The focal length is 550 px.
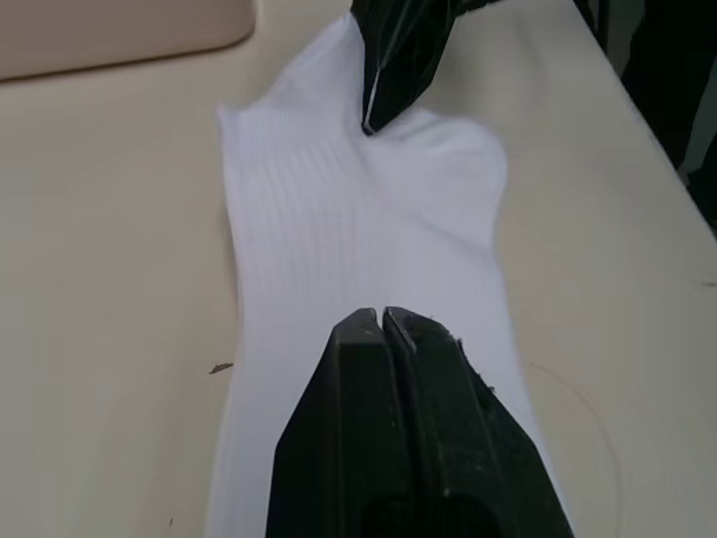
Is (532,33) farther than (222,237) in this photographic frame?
Yes

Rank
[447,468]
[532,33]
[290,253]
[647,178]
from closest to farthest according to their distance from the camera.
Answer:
1. [447,468]
2. [290,253]
3. [647,178]
4. [532,33]

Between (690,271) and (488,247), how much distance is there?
6.8cm

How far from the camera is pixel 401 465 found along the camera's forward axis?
59 mm

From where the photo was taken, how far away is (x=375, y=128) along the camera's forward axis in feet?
0.607

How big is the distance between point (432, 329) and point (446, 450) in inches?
0.92

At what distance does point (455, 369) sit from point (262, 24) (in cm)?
32.6

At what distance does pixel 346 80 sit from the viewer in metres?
0.196

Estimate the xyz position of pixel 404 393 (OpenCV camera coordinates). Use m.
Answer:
(0.006, 0.016, 0.069)

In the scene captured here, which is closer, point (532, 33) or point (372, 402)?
point (372, 402)

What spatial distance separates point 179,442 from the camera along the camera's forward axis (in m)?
0.147

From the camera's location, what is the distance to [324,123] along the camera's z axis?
19.5 centimetres

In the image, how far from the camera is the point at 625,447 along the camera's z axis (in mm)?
141

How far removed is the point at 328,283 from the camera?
6.19 inches

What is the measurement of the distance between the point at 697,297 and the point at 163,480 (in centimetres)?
16.7

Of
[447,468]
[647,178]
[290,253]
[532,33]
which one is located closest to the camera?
[447,468]

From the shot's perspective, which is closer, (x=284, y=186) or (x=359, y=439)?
(x=359, y=439)

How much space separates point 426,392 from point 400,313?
0.075ft

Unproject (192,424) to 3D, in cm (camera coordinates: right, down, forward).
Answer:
(-4.7, 4.3, 15.1)

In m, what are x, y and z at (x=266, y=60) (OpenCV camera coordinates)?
(-0.052, -0.118, 0.304)

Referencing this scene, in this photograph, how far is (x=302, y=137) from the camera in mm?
188

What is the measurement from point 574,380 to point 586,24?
23.3cm

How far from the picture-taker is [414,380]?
0.226 feet
